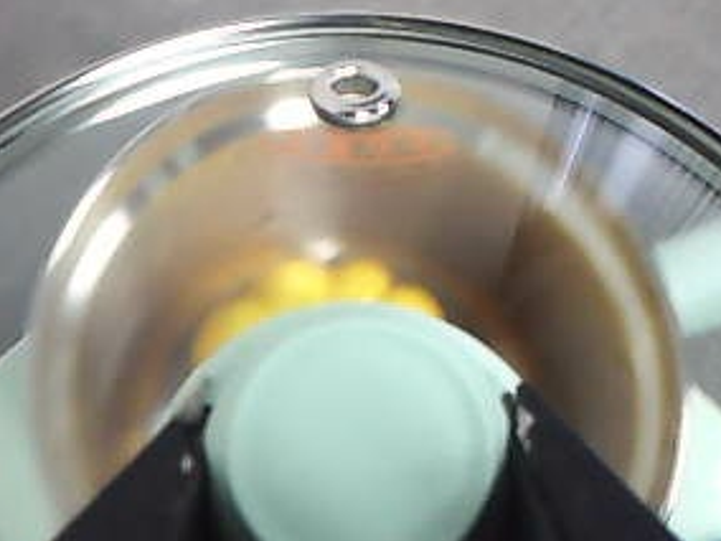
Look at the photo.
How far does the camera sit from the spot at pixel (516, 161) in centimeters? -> 17.1
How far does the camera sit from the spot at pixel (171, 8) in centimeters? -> 47.4
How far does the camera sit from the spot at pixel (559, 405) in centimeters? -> 16.7
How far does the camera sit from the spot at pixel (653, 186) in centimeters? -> 17.0
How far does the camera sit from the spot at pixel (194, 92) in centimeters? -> 17.2
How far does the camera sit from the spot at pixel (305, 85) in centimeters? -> 17.3
